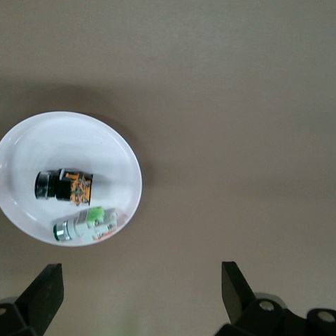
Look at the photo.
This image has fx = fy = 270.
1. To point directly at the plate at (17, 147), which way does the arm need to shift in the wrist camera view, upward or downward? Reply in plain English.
In the camera picture, the jaws need to travel toward the plate at (17, 147) by going up.
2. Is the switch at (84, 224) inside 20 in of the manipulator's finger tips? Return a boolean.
True
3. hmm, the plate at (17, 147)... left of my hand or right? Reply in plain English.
Relative to the gripper, the plate at (17, 147) is on the left.
